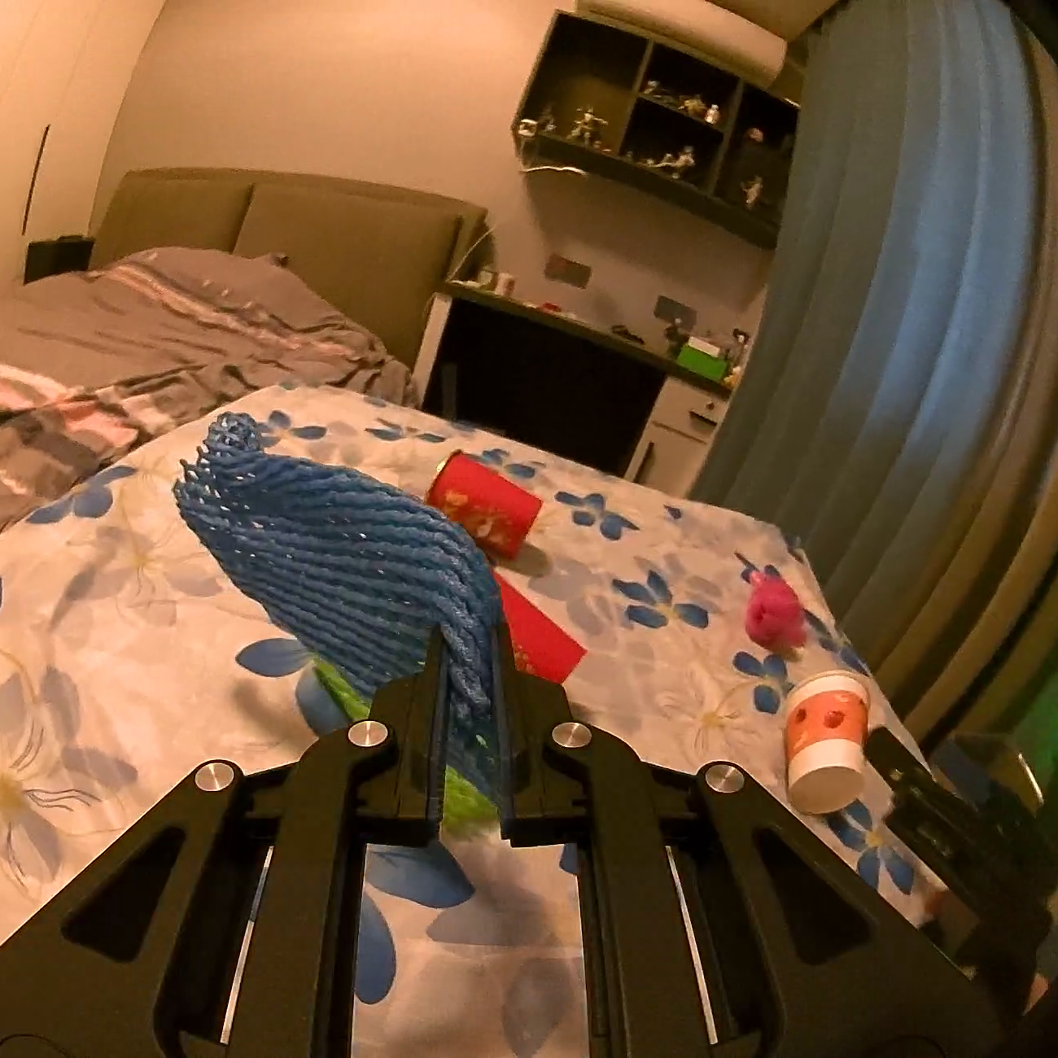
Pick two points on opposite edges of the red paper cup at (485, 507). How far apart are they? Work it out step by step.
Real size ≈ 8.3 cm
Edges: (436, 478), (527, 533)
Size in pixels = √((527 − 436)² + (533 − 478)²) = 106 px
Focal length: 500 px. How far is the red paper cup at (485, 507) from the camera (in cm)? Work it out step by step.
Depth = focal length × real size / size in pixels = 500 × 8.3 / 106 = 39.2 cm
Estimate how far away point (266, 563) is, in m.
0.150
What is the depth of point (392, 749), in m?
0.075
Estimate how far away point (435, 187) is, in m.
1.652
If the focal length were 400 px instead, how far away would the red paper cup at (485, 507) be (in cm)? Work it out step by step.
Depth = focal length × real size / size in pixels = 400 × 8.3 / 106 = 31.3 cm
